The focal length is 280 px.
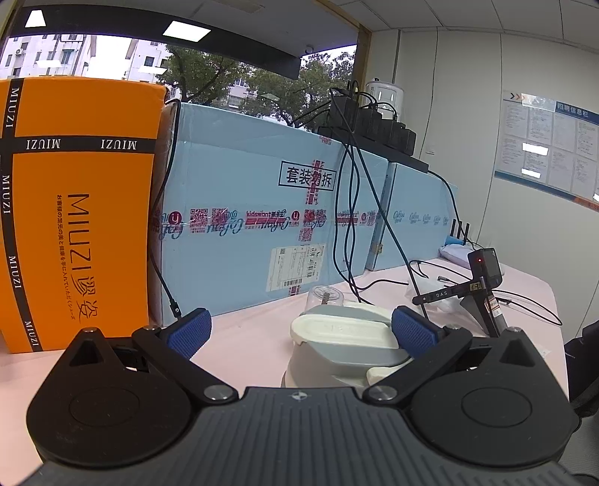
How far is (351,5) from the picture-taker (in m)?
2.049

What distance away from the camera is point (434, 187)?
2.677 ft

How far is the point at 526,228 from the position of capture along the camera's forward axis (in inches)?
68.28

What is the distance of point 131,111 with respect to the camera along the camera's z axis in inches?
8.20

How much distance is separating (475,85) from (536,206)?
1216mm

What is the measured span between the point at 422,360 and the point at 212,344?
12.46 inches

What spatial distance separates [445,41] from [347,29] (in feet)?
3.910

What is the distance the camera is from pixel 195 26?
2644 mm

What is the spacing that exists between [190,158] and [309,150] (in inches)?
7.98

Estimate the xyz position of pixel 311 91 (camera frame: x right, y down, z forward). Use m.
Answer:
(0.155, -2.217, 3.621)

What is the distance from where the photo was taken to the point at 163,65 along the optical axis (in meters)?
2.867

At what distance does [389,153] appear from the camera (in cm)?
63.0

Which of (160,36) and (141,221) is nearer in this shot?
(141,221)

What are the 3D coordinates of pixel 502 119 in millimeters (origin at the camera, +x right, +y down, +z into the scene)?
(1742, -1081, 1772)

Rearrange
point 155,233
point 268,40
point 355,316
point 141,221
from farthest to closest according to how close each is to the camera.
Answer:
1. point 268,40
2. point 155,233
3. point 141,221
4. point 355,316

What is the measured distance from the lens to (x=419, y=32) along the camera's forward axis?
2.151 meters

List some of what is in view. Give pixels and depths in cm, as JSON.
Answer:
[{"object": "orange MIUZI box", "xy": [75, 209], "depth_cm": 20.4}]

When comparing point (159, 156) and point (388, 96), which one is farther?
point (388, 96)
